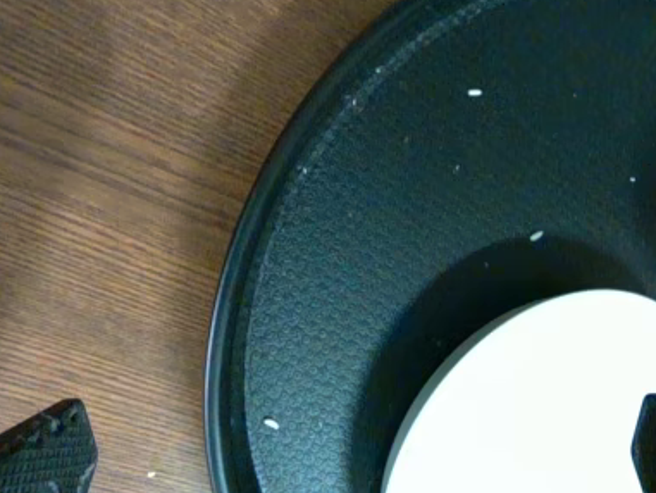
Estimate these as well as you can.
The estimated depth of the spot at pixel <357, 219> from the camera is 22 cm.
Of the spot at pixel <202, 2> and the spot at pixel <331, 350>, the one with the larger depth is the spot at pixel <331, 350>.
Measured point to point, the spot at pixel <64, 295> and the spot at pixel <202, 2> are 11 cm apart.
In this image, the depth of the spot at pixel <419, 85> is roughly 22 cm.
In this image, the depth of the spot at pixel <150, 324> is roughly 21 cm.
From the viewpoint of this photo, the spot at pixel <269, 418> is 23 cm away.
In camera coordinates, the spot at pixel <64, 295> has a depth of 20 cm.
